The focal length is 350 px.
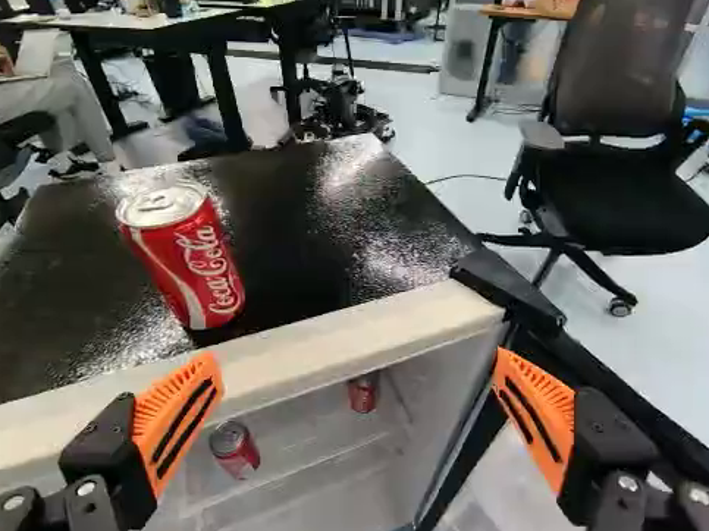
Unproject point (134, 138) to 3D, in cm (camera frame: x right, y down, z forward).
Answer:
(-164.6, -94.7, 267.6)

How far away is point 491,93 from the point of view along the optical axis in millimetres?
3131

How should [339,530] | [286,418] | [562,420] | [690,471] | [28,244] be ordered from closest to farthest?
[562,420]
[690,471]
[28,244]
[286,418]
[339,530]

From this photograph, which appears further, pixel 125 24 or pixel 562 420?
pixel 125 24

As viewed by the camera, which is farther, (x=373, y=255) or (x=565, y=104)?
(x=565, y=104)

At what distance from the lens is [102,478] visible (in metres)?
0.10

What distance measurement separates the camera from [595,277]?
52.41 inches

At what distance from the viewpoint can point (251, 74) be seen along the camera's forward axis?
12.842ft

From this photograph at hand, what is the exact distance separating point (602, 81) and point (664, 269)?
90.4 centimetres

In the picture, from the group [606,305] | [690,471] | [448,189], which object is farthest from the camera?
[448,189]

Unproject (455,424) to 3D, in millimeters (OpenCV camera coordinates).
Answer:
(130, 205, 436)

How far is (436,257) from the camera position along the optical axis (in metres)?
0.34

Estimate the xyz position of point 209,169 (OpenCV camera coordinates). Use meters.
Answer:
(-0.193, -0.128, 0.476)

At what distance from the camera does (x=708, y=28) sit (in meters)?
2.35

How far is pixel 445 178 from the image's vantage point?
2129 millimetres

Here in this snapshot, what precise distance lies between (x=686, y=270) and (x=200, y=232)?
1989mm

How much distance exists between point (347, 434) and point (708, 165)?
2.86 metres

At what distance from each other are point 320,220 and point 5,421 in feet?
0.95

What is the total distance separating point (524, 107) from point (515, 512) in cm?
345.3

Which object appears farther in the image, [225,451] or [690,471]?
[225,451]

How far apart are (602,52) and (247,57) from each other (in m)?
4.36

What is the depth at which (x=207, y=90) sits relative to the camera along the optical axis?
356.5 centimetres

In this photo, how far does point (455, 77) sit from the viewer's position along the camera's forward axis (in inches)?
125.81
